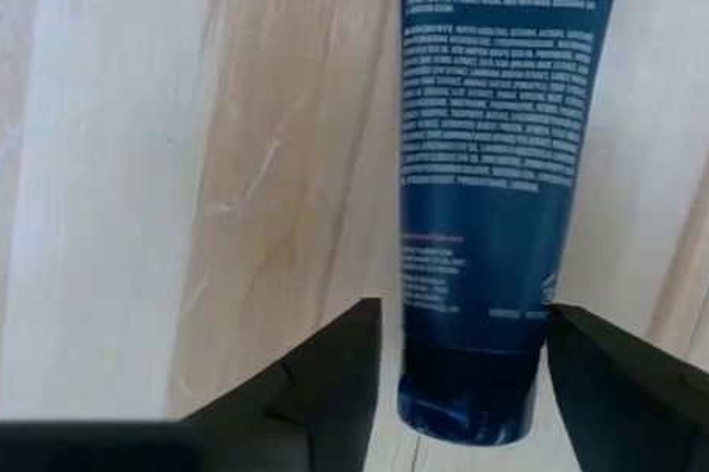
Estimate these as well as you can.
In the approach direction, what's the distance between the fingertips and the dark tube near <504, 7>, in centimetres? 0.9 centimetres
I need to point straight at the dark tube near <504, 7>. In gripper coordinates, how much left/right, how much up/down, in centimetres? 0.6 centimetres to the right, 6.2 centimetres up
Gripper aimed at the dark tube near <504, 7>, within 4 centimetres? no
